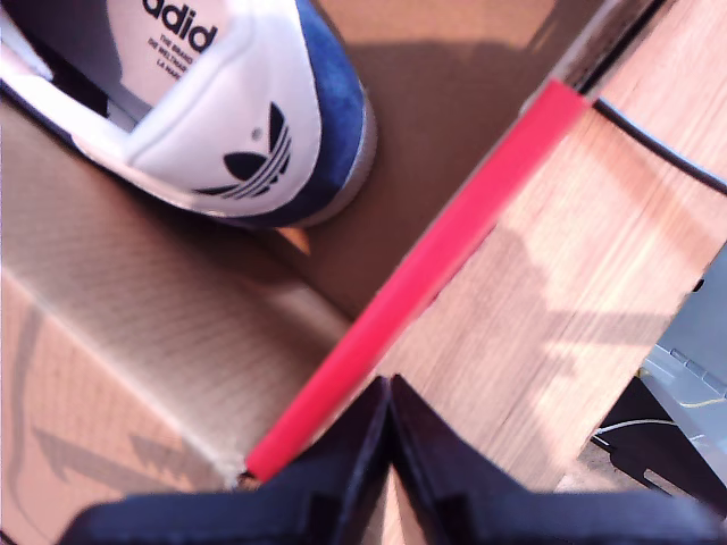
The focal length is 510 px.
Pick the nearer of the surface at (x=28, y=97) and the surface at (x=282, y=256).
That's the surface at (x=28, y=97).

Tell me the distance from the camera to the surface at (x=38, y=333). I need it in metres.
About 0.098m.

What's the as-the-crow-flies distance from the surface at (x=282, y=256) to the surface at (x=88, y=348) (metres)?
Just about 0.109m.

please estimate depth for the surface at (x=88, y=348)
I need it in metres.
Close to 0.098m.

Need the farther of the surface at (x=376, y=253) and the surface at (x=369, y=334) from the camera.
The surface at (x=376, y=253) is deeper.

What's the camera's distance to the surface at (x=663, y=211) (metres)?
0.173m or so.

